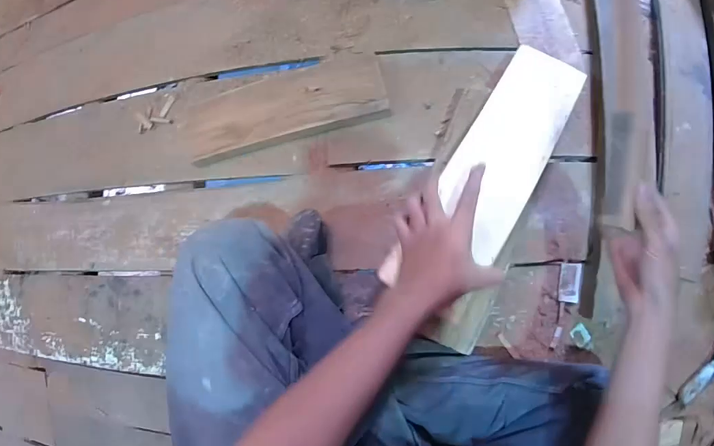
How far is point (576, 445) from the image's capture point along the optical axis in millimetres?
377

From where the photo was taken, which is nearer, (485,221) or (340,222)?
(485,221)

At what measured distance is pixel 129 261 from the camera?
0.66 metres

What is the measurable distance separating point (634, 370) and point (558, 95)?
0.36 m

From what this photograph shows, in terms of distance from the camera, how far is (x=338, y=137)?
0.63m

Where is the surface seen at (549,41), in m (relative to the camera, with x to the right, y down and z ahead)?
(0.326, -0.310, 0.608)

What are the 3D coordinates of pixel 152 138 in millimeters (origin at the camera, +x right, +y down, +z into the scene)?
(-365, -154, 676)

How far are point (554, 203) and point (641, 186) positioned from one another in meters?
0.25

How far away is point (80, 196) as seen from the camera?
737 millimetres

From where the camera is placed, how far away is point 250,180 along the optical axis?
66.5 cm

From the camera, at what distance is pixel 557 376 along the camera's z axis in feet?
1.49

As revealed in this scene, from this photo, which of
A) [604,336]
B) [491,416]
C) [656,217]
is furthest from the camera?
[604,336]

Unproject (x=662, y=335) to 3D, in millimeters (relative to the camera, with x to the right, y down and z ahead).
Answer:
(287, 102, 305)

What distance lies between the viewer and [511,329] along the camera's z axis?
1.865 feet

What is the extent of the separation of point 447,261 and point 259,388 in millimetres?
218

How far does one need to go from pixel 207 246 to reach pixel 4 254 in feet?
2.53

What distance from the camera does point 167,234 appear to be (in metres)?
0.65

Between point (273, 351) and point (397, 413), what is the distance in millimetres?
212

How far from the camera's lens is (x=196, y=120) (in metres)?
0.64

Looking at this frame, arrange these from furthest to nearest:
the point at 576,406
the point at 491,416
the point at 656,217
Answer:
the point at 491,416, the point at 576,406, the point at 656,217

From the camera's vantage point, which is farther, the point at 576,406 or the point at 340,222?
the point at 340,222

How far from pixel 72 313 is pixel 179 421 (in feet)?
1.60

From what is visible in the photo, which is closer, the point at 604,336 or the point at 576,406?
the point at 576,406
